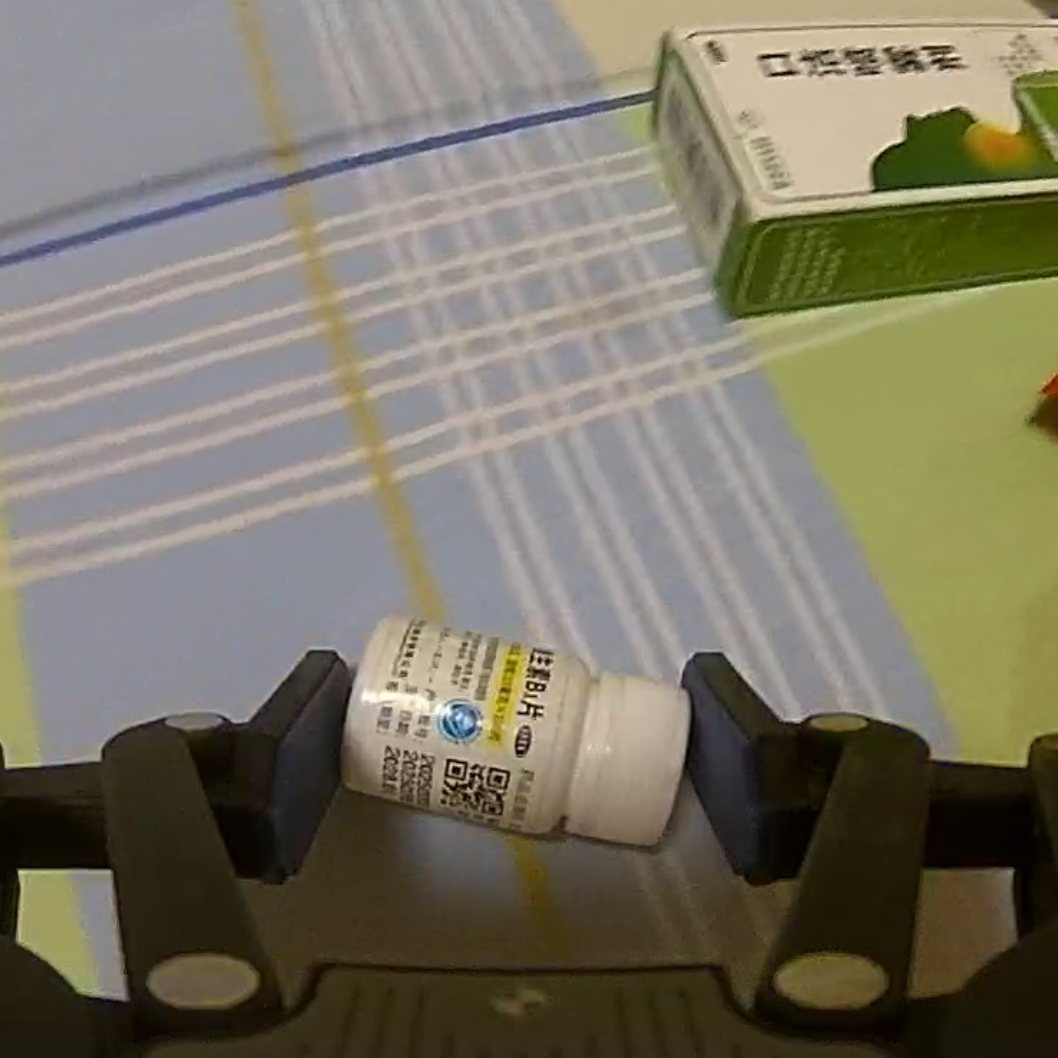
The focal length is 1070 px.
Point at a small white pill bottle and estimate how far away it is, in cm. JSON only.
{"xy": [472, 725], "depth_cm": 13.1}
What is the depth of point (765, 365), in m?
0.197
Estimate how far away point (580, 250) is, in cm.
20.9
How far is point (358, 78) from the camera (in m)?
0.230
